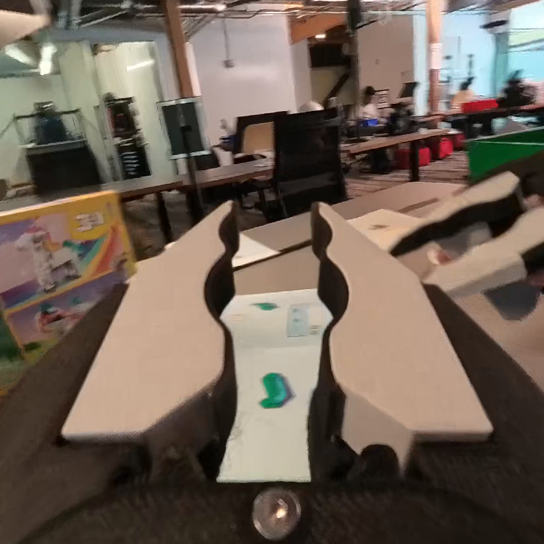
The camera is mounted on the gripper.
> Let me know the depth of the spot at pixel [480, 422].
6.6 centimetres
> Let me know the depth of the spot at pixel [222, 233].
11.4 centimetres
> Let me know the depth of the spot at pixel [215, 351].
7.9 centimetres
> Let me know the depth of the spot at pixel [250, 145].
278.9 centimetres
> Let me know the depth of the spot at pixel [293, 151].
220.8 centimetres
> Let me know the depth of the spot at pixel [249, 315].
37.9 centimetres
> How far is the spot at pixel [41, 397] from where the picture was taken?
7.1 centimetres
